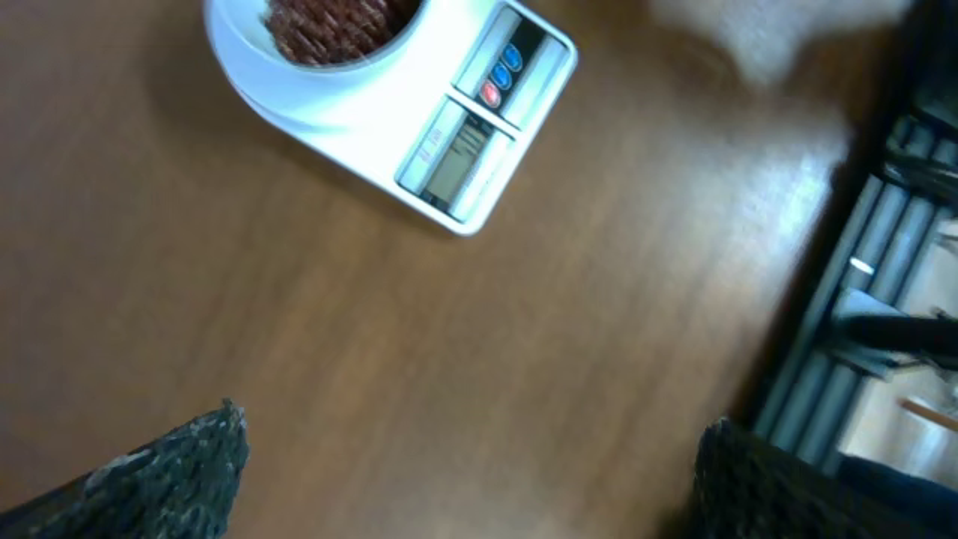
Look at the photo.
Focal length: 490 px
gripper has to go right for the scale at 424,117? No.
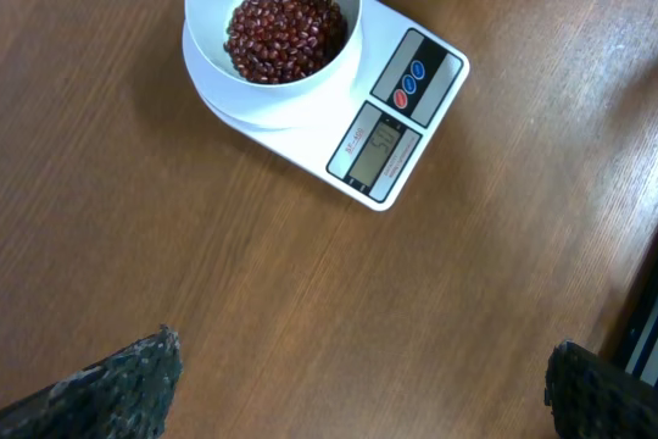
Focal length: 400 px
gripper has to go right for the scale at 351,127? No.
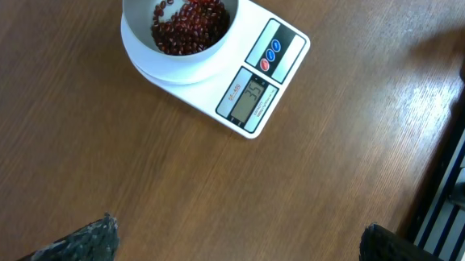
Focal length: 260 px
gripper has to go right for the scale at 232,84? No.
